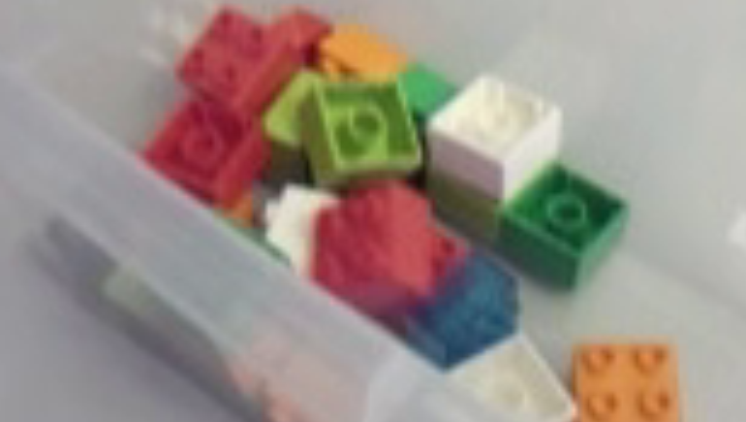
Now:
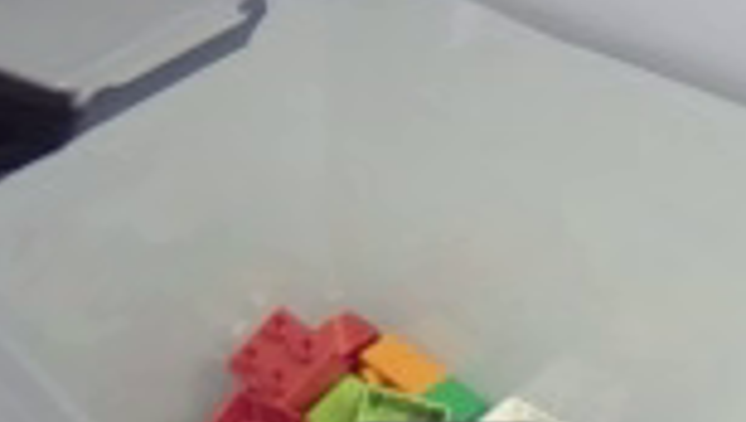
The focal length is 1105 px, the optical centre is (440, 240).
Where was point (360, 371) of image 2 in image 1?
[317, 62]
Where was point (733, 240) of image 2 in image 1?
out of view
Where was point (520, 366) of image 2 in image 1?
[489, 45]
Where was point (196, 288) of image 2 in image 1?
out of view
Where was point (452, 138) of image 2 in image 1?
out of view
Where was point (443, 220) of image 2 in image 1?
out of view
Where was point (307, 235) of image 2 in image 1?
out of view
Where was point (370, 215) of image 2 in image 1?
out of view
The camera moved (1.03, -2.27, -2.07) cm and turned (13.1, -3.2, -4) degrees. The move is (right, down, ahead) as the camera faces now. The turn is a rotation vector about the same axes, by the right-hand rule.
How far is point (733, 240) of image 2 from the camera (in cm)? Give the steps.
In image 1: out of view, so can't triangulate
Depth ≈ 30.2 cm
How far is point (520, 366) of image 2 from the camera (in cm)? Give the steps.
In image 1: (489, 45)
Lens distortion: small
Corrected for the turn = (489, 45) rotated by (-13.1, 3.2, 4) degrees = (555, 305)
Disparity in y = 305 - 366 = -61 px
Pixels from centre = 305 - 240 = 65 px
Depth = (focal length × move down - pixels from centre × move ahead) / disparity = (1105 × (-2.27) - 65 × (-2.07)) / (-61) = (-2508.35 - (-134.55)) / (-61) = -2373.8 / (-61) = 38.9 cm
